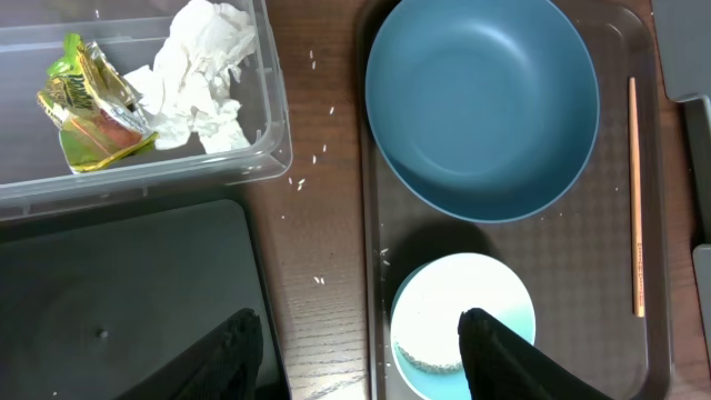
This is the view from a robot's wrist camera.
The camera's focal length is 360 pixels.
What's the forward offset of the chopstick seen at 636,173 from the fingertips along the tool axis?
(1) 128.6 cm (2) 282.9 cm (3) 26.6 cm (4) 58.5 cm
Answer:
(3)
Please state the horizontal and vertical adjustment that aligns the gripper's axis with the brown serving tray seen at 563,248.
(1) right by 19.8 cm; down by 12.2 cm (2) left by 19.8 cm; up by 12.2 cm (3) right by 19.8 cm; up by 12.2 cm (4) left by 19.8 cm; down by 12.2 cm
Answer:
(1)
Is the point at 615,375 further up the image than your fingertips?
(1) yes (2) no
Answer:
(2)
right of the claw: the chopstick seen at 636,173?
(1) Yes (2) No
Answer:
(1)
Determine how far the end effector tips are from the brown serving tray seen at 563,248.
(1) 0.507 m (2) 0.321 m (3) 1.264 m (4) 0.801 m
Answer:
(2)
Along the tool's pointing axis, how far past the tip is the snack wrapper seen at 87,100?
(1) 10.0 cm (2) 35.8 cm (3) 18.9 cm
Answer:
(3)
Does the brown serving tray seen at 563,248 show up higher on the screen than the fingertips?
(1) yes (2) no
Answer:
(1)
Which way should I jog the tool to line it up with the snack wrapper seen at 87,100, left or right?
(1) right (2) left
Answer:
(2)
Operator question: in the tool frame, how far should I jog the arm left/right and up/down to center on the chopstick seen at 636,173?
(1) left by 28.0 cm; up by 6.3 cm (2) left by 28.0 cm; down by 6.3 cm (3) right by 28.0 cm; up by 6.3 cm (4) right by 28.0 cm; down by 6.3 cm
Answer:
(4)
